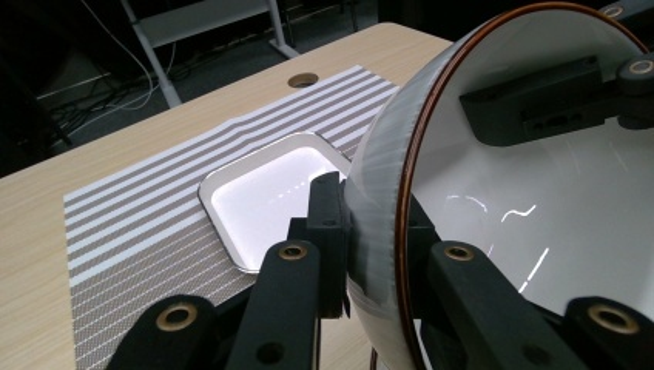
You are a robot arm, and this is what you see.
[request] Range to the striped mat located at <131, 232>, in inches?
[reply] Around 13.6 inches
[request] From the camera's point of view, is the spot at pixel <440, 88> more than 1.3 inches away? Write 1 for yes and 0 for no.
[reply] 1
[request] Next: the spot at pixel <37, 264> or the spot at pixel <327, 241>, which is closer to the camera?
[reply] The spot at pixel <327, 241>
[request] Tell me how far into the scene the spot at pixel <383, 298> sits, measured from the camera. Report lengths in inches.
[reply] Around 2.7 inches
